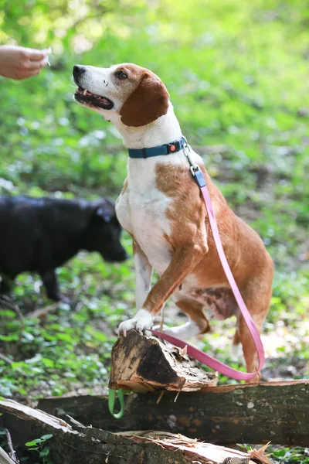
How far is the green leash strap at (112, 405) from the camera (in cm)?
633.2
